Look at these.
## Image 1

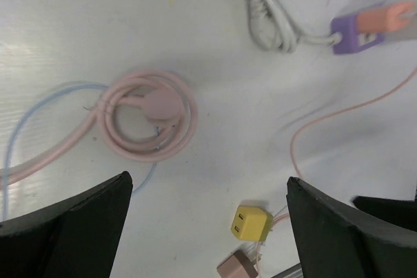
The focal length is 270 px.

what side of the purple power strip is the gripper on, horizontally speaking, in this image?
Left.
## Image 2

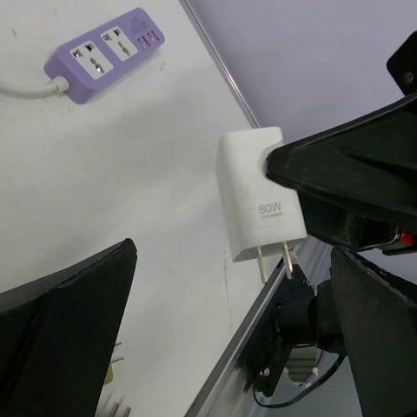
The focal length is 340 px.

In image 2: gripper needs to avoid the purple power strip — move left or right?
Right.
